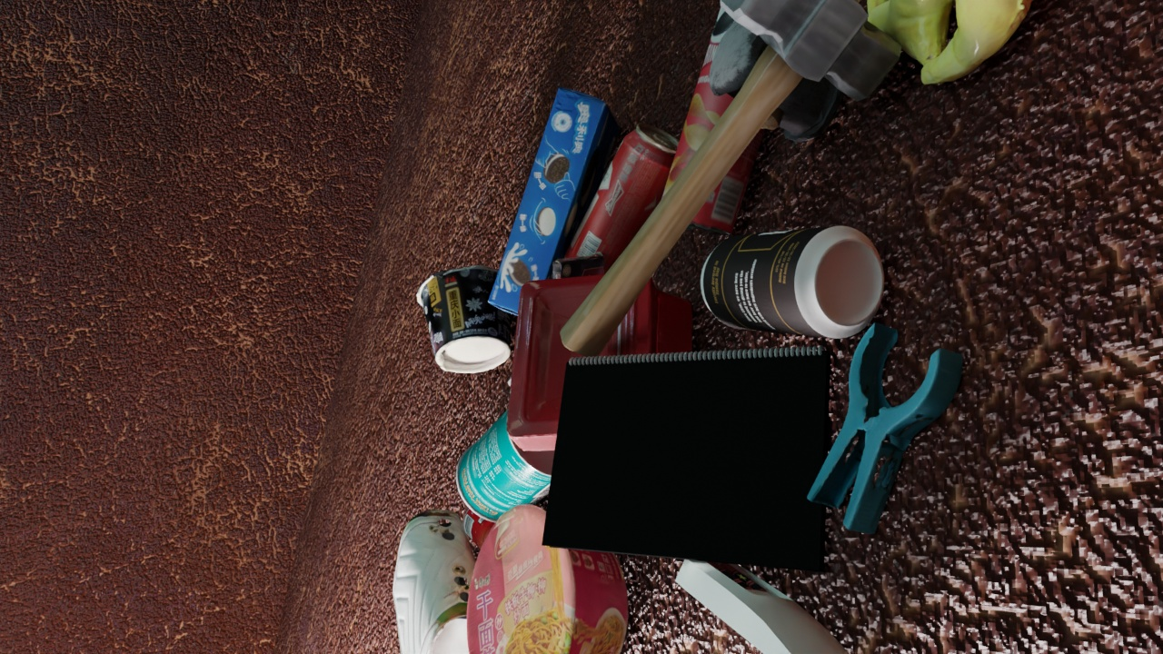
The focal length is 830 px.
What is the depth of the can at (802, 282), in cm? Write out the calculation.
Edges: (700, 281), (883, 281)
Physical size ≈ 12.7 cm
Size in pixels = 883 - 700 = 183 px
Depth = focal length · physical size / size in pixels = 830 · 12.7 / 183 = 57.6 cm
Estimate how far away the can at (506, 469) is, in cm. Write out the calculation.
Edges: (489, 427), (539, 500)
Physical size ≈ 9.5 cm
Size in pixels = √((539 - 489)² + (500 - 427)²) = 88 px
Depth = focal length · physical size / size in pixels = 830 · 9.5 / 88 = 89.6 cm
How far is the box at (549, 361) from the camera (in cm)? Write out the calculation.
Edges: (513, 349), (691, 349)
Physical size ≈ 16.0 cm
Size in pixels = 691 - 513 = 178 px
Depth = focal length · physical size / size in pixels = 830 · 16.0 / 178 = 74.6 cm
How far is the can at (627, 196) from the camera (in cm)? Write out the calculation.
Edges: (659, 129), (595, 255)
Physical size ≈ 14.7 cm
Size in pixels = √((659 - 595)² + (255 - 129)²) = 141 px
Depth = focal length · physical size / size in pixels = 830 · 14.7 / 141 = 86.5 cm
